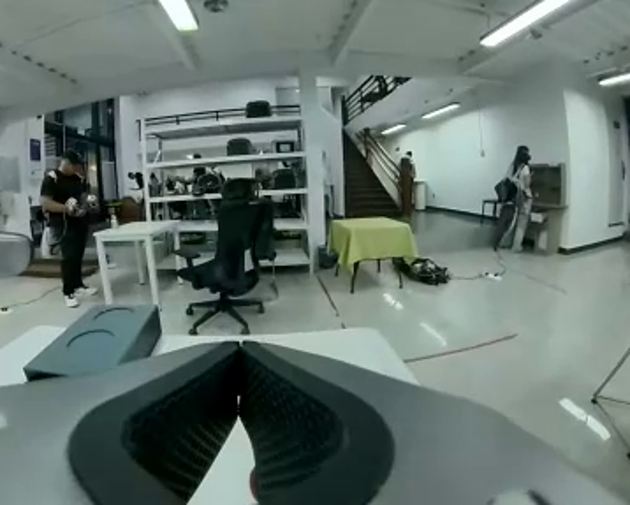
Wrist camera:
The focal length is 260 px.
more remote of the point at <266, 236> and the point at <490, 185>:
the point at <490, 185>
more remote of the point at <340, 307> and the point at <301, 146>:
the point at <301, 146>
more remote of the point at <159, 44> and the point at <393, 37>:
the point at <393, 37>
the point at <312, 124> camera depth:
3.25 meters
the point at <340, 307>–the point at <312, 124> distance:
2.31 meters
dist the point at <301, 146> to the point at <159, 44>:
2.20 meters
